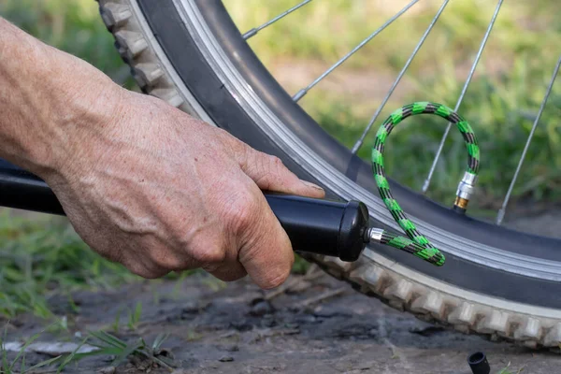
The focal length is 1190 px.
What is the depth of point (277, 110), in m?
0.653
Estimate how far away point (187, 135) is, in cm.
56.7
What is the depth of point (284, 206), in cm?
57.2
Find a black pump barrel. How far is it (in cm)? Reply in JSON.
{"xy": [323, 224], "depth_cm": 56.1}
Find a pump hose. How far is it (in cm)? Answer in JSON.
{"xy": [389, 199], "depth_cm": 60.8}
